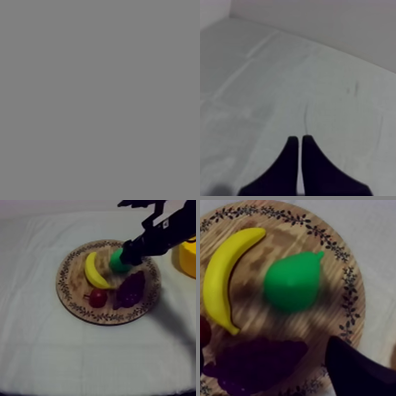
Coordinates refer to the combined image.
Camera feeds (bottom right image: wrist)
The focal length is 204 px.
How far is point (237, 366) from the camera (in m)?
0.221
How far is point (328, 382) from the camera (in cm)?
23.1
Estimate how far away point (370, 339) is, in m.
0.251
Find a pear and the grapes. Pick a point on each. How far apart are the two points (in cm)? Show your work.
Pear: pixel (292, 281), depth ≈ 22.3 cm
Grapes: pixel (253, 362), depth ≈ 21.9 cm
Gap in the image plane ≈ 10.0 cm
Depth gap = 22.3 − 21.9 = 0.4 cm
Distance = √(gap in the image plane² + depth gap²) = √(10.0² + 0.4²) = 10.0 cm
